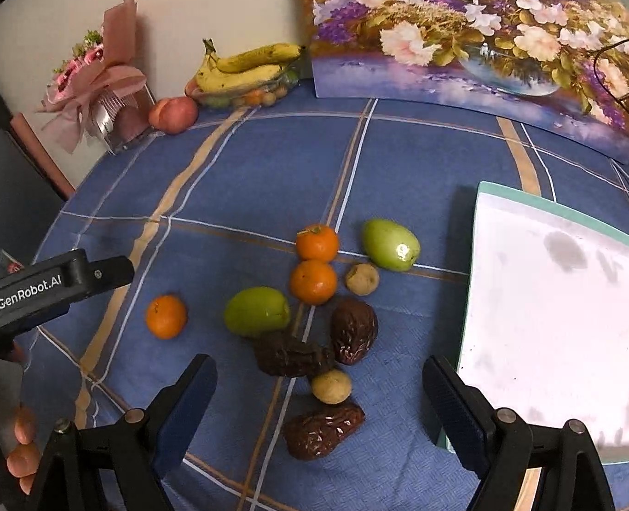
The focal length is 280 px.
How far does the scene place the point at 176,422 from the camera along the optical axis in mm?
66

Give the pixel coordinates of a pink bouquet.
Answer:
[98,84]

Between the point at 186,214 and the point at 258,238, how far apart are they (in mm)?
113

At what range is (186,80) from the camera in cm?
47.9

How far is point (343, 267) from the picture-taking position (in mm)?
233

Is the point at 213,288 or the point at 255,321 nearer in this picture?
the point at 255,321

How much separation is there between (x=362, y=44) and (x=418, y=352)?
40.5 cm

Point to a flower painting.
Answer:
[470, 33]

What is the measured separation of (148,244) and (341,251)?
228 mm

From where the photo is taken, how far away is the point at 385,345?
0.192 m

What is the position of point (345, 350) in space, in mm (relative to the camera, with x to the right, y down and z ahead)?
(20, 62, 177)

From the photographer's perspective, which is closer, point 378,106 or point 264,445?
point 264,445

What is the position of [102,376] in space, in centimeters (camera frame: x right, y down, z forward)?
(-22.3, 12.0, 21.3)

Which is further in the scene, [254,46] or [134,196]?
[254,46]

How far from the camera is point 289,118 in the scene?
0.381 m

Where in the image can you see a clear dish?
[236,97]

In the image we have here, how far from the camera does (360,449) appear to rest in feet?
0.505

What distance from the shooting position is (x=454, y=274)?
0.210 metres

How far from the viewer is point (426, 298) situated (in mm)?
205

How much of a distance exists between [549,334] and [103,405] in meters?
0.413
